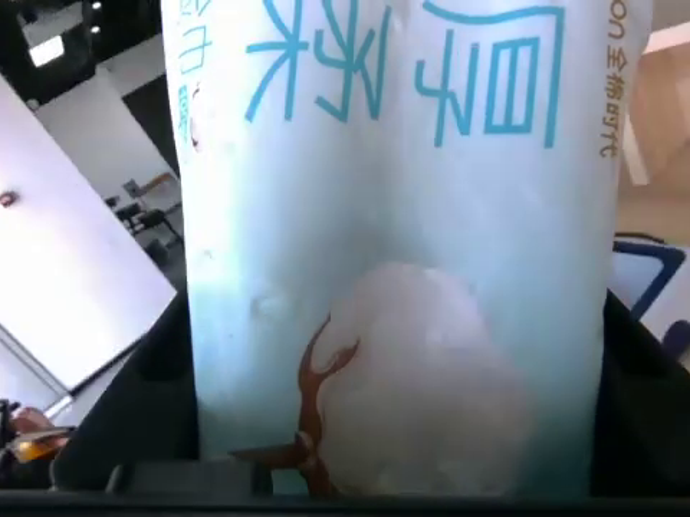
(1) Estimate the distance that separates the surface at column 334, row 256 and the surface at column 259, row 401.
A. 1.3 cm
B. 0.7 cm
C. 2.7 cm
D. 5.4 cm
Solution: C
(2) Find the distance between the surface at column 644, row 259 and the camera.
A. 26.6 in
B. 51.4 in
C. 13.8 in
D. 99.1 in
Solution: C
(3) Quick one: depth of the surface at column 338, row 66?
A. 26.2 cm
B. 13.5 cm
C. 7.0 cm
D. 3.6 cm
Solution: C
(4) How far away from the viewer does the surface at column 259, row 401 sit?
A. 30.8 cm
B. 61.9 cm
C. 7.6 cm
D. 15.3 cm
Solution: C
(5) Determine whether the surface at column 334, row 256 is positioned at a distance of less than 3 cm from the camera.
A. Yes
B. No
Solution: B
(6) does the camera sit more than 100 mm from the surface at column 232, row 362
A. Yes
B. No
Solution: B
